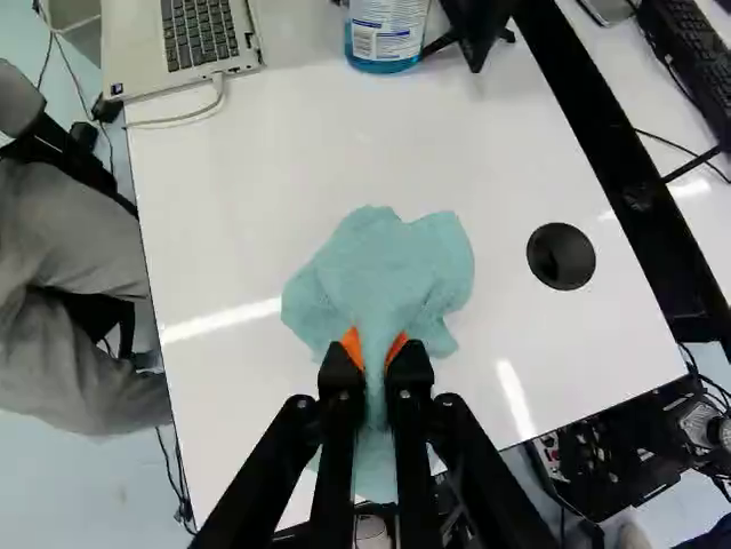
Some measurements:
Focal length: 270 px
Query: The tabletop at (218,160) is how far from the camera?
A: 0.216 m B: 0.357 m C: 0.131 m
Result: B: 0.357 m
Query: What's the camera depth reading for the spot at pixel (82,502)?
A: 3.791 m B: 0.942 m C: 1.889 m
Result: B: 0.942 m
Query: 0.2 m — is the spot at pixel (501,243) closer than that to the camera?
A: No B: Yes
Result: A: No
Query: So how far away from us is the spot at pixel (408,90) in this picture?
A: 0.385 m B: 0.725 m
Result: A: 0.385 m
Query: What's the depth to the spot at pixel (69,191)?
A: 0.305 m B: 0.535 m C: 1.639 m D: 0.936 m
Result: B: 0.535 m
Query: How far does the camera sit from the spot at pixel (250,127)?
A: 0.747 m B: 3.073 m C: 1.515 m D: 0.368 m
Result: D: 0.368 m
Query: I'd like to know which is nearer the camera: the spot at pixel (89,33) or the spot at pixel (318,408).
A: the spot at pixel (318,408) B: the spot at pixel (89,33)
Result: A: the spot at pixel (318,408)
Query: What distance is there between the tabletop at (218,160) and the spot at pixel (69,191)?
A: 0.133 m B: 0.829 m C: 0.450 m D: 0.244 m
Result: C: 0.450 m
